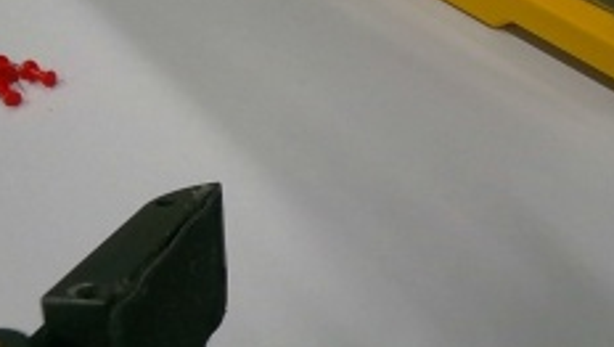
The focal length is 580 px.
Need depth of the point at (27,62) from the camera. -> The point at (27,62) sits about 0.271 m away.
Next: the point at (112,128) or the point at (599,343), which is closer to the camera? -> The point at (599,343), by the look of it.
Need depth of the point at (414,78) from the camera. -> Maybe 0.237 m.
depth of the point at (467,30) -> Around 0.252 m.
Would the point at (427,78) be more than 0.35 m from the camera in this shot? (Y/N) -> N.
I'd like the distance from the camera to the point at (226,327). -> 0.181 m, roughly.
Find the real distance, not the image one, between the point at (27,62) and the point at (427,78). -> 0.176 m
